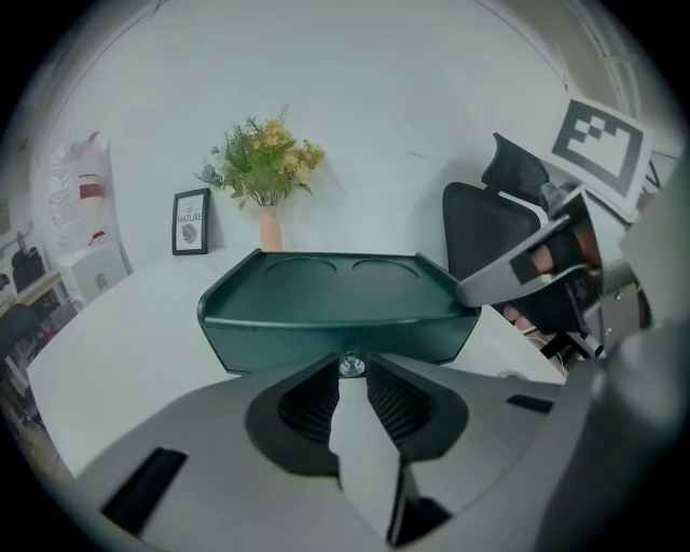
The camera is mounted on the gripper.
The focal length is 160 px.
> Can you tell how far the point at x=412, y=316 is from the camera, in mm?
Looks like 122 millimetres.
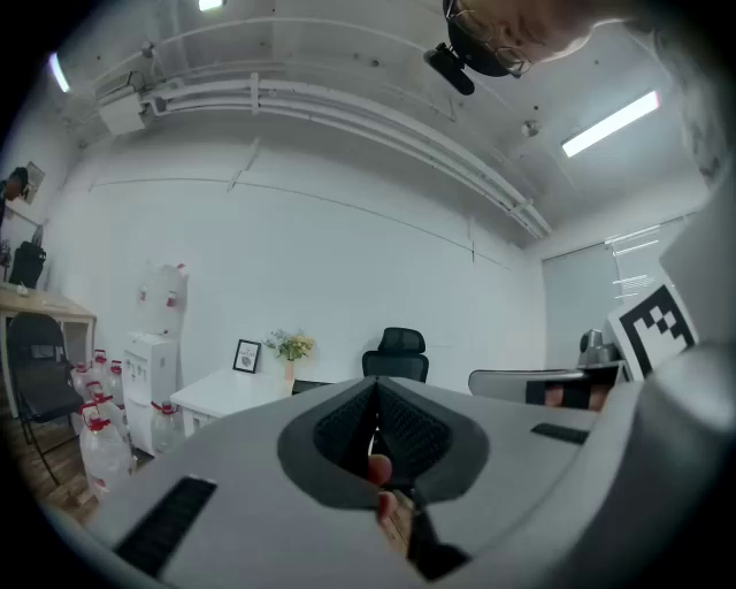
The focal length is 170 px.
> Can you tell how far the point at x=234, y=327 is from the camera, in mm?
Looks like 995 millimetres.
